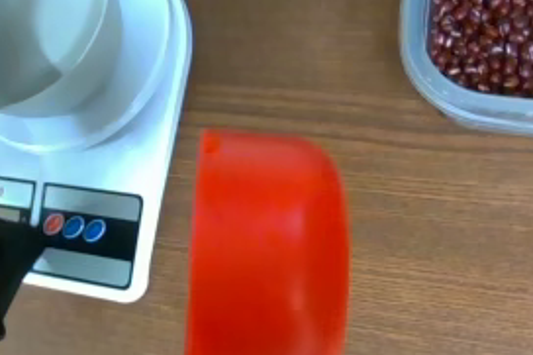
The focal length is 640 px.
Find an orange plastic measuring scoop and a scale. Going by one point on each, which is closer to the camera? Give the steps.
Orange plastic measuring scoop: pixel (267, 299), depth ~ 9.4 cm
Scale: pixel (63, 171), depth ~ 39.0 cm
Depths: 9.4 < 39.0
Answer: orange plastic measuring scoop
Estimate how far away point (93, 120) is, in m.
0.373
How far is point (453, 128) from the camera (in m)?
0.347
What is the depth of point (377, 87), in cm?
36.4
